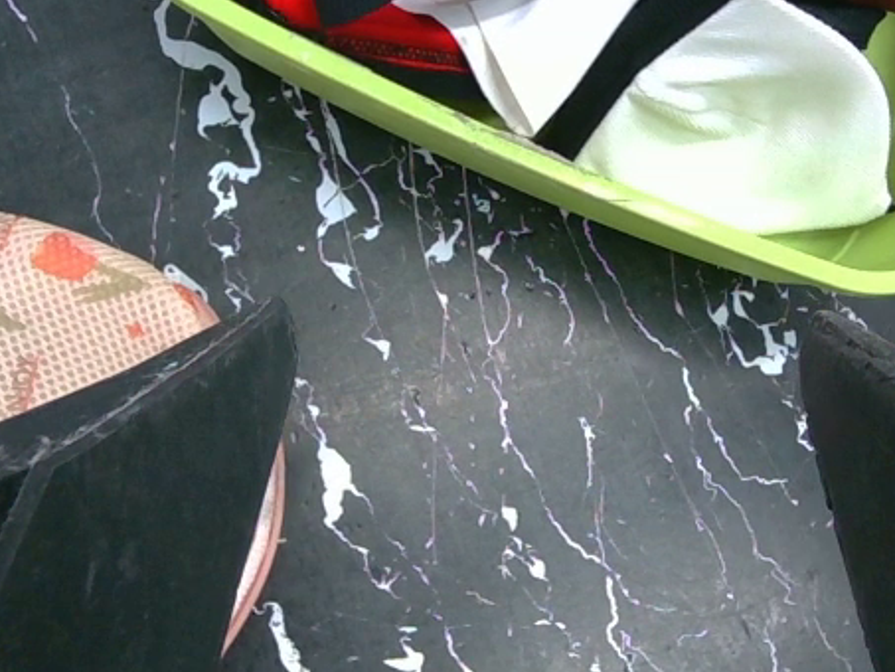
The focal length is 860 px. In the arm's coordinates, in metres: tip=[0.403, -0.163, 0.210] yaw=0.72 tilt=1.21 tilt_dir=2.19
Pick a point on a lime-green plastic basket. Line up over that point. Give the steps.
Lime-green plastic basket: at (775, 257)
Going straight down, the gripper lands at: (417, 426)
Gap right in the image ~ 0.112 m
Gap up in the image ~ 0.053 m
Image right, in the arm's axes = (cos(yaw), sin(yaw)) = (cos(0.72), sin(0.72)) = (0.752, 0.659)
Image up, in the arm's axes = (-sin(yaw), cos(yaw)) = (-0.659, 0.752)
Move = gap right * image right + gap up * image up = 0.112 * (0.752, 0.659) + 0.053 * (-0.659, 0.752) = (0.049, 0.114) m
Goal = tip + move = (0.403, -0.163) + (0.049, 0.114) = (0.452, -0.049) m
Distance to move = sqrt(0.049**2 + 0.114**2) = 0.124 m
Lined up before the move (within 0.02 m)? 0.124 >= 0.02, so no
